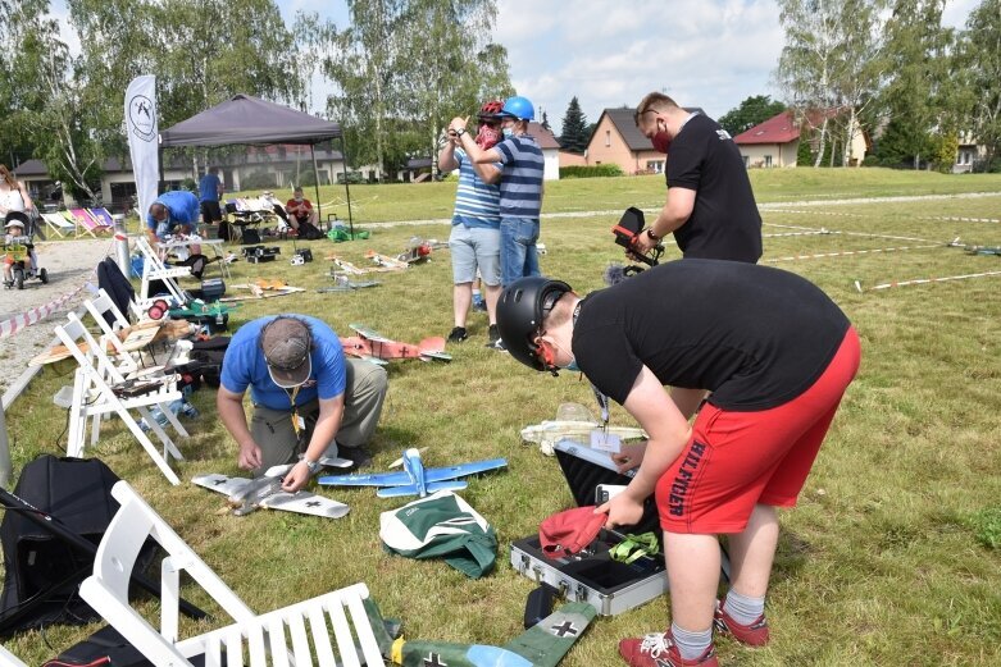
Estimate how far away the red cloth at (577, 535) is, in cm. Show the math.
Edges: (539, 538), (607, 519)
True size ≈ 25.5 cm
Apparent size = √((607 - 539)² + (538 - 519)²) = 71 px
Focal length ≈ 730 px
Depth = focal length × true size / apparent size = 730 × 25.5 / 71 = 262.2 cm
